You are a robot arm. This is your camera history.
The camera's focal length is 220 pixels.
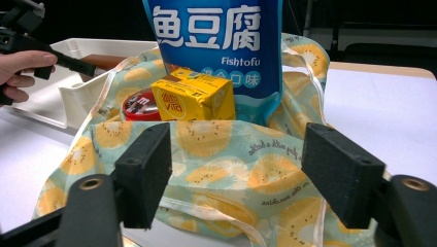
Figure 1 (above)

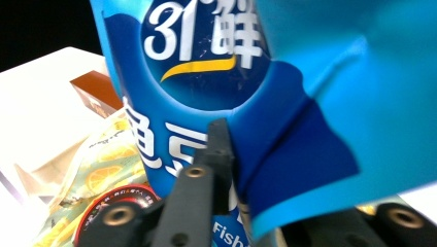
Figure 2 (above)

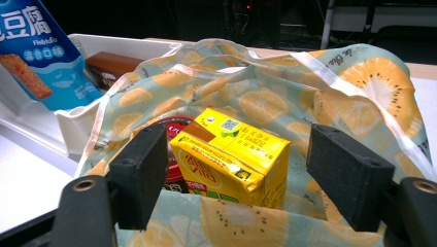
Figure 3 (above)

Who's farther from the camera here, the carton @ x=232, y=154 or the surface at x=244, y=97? surface at x=244, y=97
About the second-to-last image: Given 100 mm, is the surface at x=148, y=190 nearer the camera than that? No
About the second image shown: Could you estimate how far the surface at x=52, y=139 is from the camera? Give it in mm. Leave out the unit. 360
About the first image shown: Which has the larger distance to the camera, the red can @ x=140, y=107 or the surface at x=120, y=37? surface at x=120, y=37
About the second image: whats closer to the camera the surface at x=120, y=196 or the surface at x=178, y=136 surface at x=178, y=136
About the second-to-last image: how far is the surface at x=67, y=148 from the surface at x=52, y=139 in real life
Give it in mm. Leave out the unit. 188
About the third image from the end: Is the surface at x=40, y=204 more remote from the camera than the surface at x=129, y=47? No
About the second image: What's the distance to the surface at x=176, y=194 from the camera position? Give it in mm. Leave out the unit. 61
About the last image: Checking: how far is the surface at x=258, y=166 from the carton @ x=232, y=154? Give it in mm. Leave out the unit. 16
